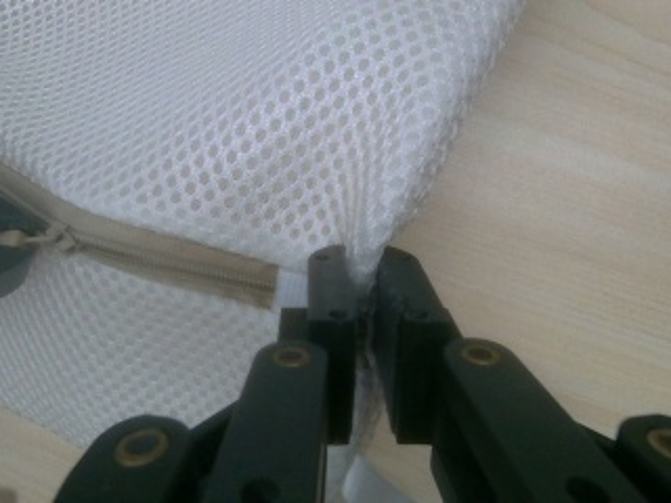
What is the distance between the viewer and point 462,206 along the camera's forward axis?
170 millimetres

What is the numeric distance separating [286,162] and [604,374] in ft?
0.46

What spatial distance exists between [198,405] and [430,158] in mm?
96

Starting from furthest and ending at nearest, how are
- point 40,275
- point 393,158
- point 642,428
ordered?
point 40,275 → point 393,158 → point 642,428

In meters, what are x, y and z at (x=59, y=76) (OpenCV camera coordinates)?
(-0.091, -0.058, 0.146)

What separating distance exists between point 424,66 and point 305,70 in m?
0.03

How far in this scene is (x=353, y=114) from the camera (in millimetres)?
105

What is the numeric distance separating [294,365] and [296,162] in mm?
55

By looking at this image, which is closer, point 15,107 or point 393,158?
point 393,158

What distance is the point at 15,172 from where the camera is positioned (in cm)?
13.4

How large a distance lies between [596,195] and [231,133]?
5.23 inches

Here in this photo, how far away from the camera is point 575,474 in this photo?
48 millimetres

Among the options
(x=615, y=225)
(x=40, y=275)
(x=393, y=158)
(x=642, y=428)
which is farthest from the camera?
(x=615, y=225)

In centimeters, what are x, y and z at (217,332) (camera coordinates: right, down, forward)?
(-3.3, 2.3, 12.7)

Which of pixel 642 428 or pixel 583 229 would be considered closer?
pixel 642 428

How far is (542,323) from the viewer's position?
16.9 cm

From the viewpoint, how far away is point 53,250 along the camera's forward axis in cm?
13.3

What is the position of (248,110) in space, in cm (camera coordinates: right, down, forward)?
(-2.1, -3.5, 11.1)

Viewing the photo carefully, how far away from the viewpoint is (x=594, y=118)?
167 millimetres

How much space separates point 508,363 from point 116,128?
0.12 meters

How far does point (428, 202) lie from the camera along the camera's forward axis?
0.17 metres

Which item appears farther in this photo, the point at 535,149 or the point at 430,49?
the point at 535,149

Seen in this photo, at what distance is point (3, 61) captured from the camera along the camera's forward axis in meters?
0.16
